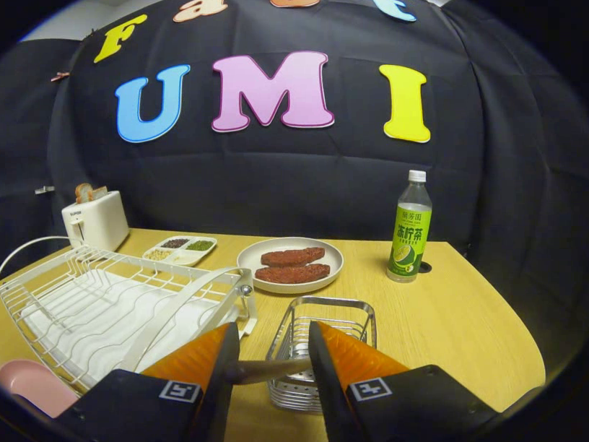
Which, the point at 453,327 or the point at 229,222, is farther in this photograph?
the point at 229,222

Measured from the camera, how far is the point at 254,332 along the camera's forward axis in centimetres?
26.5

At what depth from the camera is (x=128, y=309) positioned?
26.9 cm

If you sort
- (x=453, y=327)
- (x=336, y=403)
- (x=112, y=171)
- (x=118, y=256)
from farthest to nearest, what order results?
1. (x=112, y=171)
2. (x=118, y=256)
3. (x=453, y=327)
4. (x=336, y=403)

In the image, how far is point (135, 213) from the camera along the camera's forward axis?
27.09 inches

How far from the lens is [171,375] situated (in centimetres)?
6.8

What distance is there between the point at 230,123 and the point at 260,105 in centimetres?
10.2

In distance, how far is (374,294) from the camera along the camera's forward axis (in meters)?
0.350

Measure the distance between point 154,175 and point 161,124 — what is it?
190 mm

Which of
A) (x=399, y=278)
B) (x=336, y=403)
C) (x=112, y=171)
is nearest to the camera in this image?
(x=336, y=403)

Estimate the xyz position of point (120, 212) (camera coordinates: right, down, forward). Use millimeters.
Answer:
(-509, -34, 561)

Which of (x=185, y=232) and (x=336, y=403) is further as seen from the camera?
(x=185, y=232)

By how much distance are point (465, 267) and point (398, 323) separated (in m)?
0.262

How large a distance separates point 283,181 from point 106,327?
1.854 ft

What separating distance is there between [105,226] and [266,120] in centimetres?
53.3

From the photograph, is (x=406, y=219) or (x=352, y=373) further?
(x=406, y=219)

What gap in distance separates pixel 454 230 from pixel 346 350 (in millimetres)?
778

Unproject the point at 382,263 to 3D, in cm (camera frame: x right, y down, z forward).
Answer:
(18.1, 9.9, 45.4)

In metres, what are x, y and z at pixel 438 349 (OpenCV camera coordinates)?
(0.181, 0.176, 0.206)

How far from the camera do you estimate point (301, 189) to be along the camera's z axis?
2.121 feet

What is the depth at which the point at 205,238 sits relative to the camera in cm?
56.0

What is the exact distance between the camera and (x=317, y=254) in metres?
0.464

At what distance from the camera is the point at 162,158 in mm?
631
